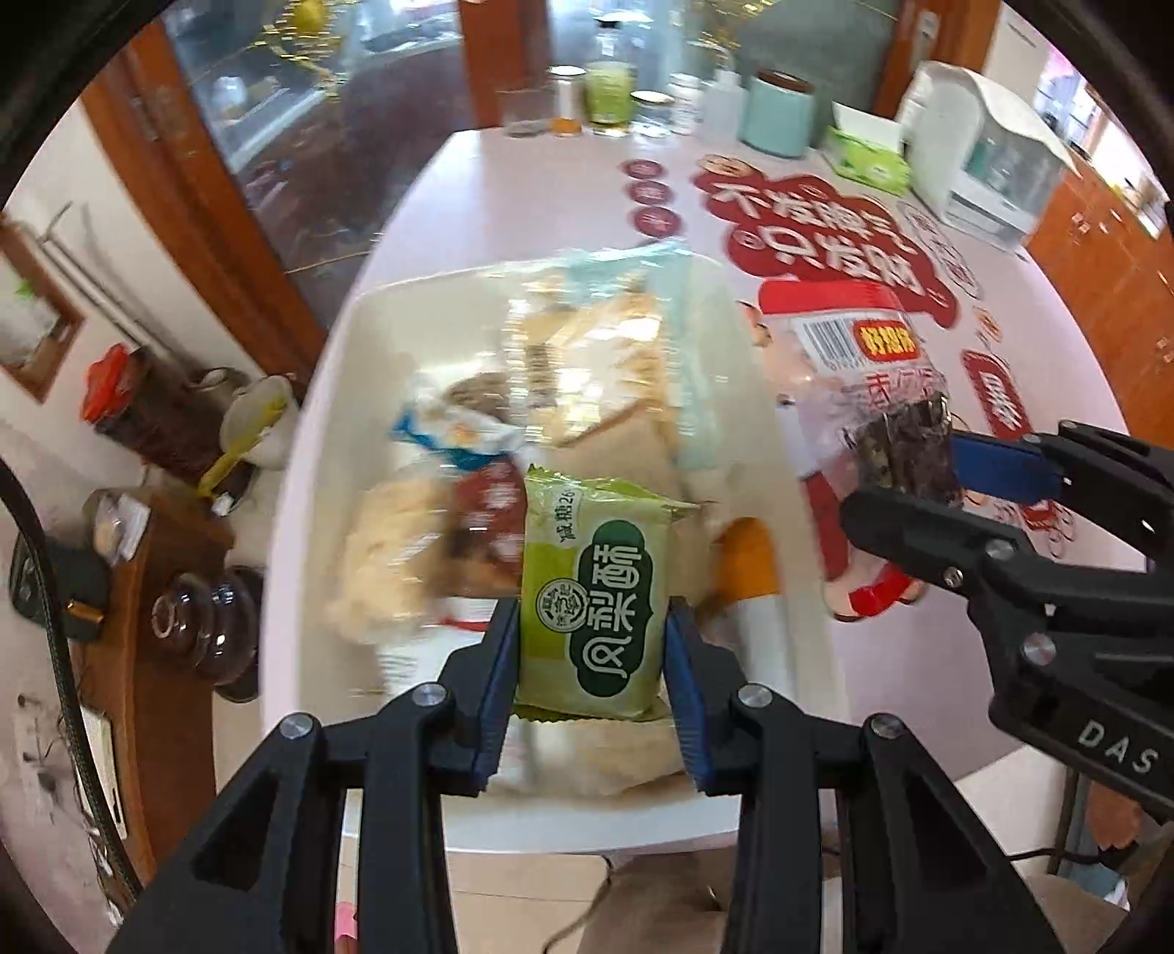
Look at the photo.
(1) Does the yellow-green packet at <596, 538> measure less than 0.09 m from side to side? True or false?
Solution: True
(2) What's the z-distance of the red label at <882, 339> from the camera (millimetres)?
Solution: 98 mm
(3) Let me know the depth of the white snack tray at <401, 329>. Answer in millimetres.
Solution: 293 mm
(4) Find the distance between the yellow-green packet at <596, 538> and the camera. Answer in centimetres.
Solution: 11.6 cm
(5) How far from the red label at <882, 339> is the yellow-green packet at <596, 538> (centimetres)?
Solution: 9.6 cm
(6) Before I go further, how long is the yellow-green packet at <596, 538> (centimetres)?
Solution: 6.4 cm
